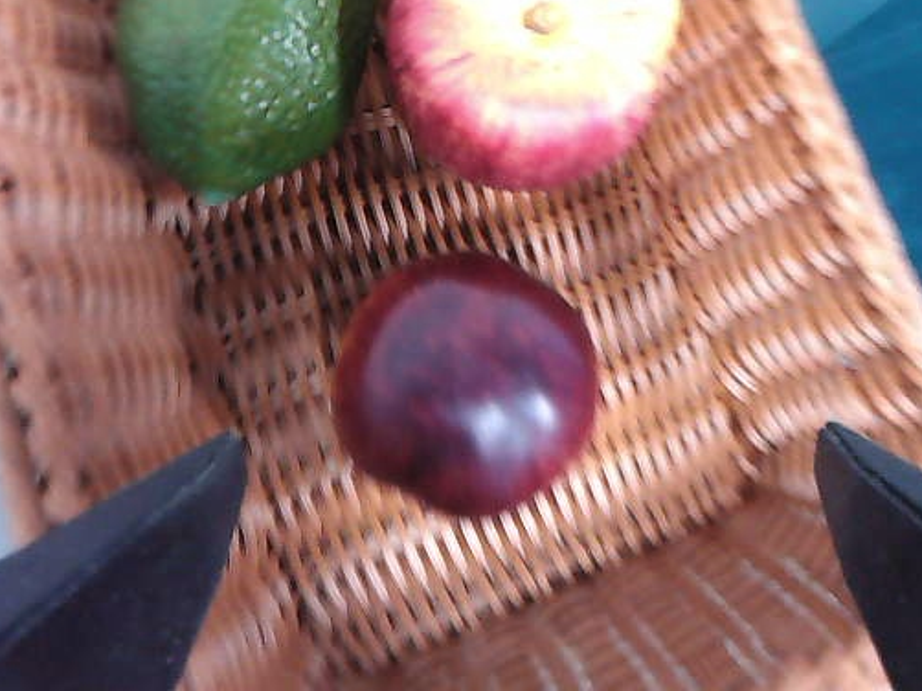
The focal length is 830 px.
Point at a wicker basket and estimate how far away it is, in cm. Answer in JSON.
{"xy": [759, 271], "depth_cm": 22.3}
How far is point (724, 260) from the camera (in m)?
0.230
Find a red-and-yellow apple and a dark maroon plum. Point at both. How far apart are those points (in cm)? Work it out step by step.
Red-and-yellow apple: at (529, 30), depth ≈ 18.4 cm
Dark maroon plum: at (467, 381), depth ≈ 17.0 cm
Offset across the image ≈ 7.6 cm
Depth offset = 18.4 − 17.0 = 1.4 cm
Total distance = √(offset across the image² + depth offset²) = √(7.6² + 1.4²) = 7.7 cm
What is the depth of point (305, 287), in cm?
22.8
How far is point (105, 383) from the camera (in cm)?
17.9
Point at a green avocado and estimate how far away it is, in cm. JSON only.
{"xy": [247, 15], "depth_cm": 18.6}
